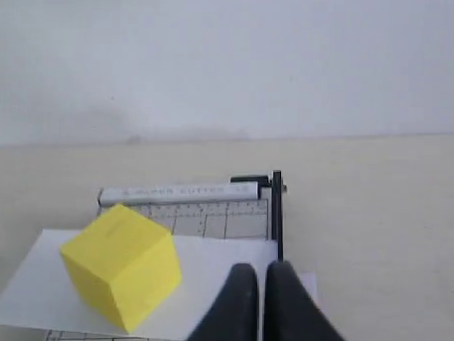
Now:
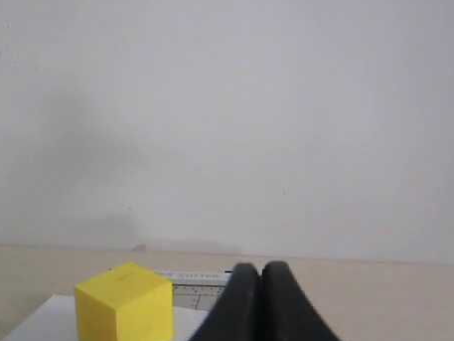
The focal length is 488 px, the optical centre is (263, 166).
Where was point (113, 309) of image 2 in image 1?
[107, 283]
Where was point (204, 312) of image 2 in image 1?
[212, 242]
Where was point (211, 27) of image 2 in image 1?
out of view
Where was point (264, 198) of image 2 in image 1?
[267, 78]
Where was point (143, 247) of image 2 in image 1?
[137, 140]
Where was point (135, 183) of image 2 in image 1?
[112, 73]
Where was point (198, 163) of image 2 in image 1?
[182, 44]
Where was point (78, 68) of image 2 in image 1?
out of view
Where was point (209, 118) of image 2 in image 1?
out of view
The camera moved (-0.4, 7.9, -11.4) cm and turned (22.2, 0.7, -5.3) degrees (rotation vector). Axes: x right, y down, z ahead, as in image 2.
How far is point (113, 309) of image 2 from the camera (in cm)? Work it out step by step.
In image 1: (107, 283)
Lens distortion: small
Without the rotation = (107, 283) rotated by (-22.2, -0.7, 5.3) degrees = (48, 497)
Disparity in y = 497 - 309 = 188 px
Pixels from centre = 497 - 166 = 331 px
Depth = (focal length * move down - pixels from centre * move ahead) / disparity = (488 * 7.9 - 331 * (-11.4)) / 188 = (3855.2 - (-3773.4)) / 188 = 7628.6 / 188 = 40.6 cm
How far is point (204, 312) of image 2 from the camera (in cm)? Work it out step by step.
In image 1: (212, 242)
Lens distortion: small
Without the rotation = (212, 242) rotated by (-22.2, -0.7, 5.3) degrees = (180, 453)
Disparity in y = 453 - 312 = 141 px
Pixels from centre = 453 - 166 = 287 px
Depth = (focal length * move down - pixels from centre * move ahead) / disparity = (488 * 7.9 - 287 * (-11.4)) / 141 = (3855.2 - (-3271.8)) / 141 = 7127 / 141 = 50.5 cm
